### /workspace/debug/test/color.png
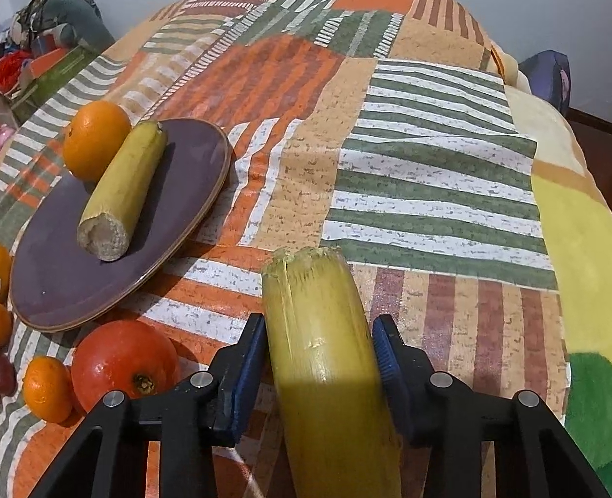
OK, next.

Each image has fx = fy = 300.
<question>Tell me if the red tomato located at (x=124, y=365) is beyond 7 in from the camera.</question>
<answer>Nope.</answer>
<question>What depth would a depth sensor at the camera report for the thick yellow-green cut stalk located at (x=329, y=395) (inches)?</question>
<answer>The camera is separated from the thick yellow-green cut stalk located at (x=329, y=395) by 3.4 in.</answer>
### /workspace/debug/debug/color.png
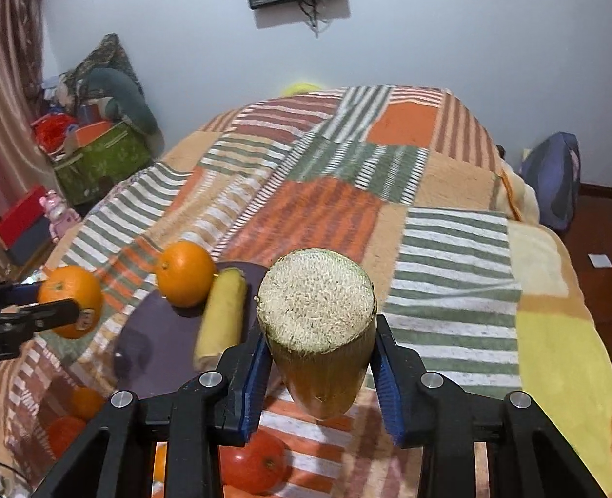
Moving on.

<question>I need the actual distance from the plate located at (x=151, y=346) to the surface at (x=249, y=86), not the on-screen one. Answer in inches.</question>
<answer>The actual distance between the plate located at (x=151, y=346) and the surface at (x=249, y=86) is close to 53.4 in.</answer>
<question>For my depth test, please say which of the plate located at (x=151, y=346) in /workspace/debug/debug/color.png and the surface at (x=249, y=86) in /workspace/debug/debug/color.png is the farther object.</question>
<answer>Of the pair the plate located at (x=151, y=346) in /workspace/debug/debug/color.png and the surface at (x=249, y=86) in /workspace/debug/debug/color.png, the one farther out is the surface at (x=249, y=86) in /workspace/debug/debug/color.png.</answer>
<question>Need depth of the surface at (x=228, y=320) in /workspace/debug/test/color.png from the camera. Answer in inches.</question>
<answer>In camera coordinates, the surface at (x=228, y=320) in /workspace/debug/test/color.png has a depth of 5.0 in.</answer>
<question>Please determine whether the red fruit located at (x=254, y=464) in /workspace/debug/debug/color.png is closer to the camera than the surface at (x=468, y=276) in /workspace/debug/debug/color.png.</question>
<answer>Yep.</answer>
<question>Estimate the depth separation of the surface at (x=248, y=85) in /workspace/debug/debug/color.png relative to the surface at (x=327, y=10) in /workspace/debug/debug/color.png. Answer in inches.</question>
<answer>The distance from the camera to the surface at (x=248, y=85) in /workspace/debug/debug/color.png exceeds that to the surface at (x=327, y=10) in /workspace/debug/debug/color.png by 12.1 in.</answer>
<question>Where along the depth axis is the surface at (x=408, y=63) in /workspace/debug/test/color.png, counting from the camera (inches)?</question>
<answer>The surface at (x=408, y=63) in /workspace/debug/test/color.png has a depth from the camera of 9.3 in.</answer>
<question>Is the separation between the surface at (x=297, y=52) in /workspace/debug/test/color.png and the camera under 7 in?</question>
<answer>Nope.</answer>
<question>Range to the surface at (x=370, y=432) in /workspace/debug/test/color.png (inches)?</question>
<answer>The surface at (x=370, y=432) in /workspace/debug/test/color.png lies at roughly 3.2 in from the camera.</answer>
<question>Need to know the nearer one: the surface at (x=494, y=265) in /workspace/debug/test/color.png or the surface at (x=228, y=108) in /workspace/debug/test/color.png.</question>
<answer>Of the surface at (x=228, y=108) in /workspace/debug/test/color.png and the surface at (x=494, y=265) in /workspace/debug/test/color.png, the one nearer the lens is the surface at (x=494, y=265) in /workspace/debug/test/color.png.</answer>
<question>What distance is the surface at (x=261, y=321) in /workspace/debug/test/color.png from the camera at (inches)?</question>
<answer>The camera depth at the surface at (x=261, y=321) in /workspace/debug/test/color.png is 4.4 in.</answer>
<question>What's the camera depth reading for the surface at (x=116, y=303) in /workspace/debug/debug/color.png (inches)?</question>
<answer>The depth of the surface at (x=116, y=303) in /workspace/debug/debug/color.png is 12.9 in.</answer>
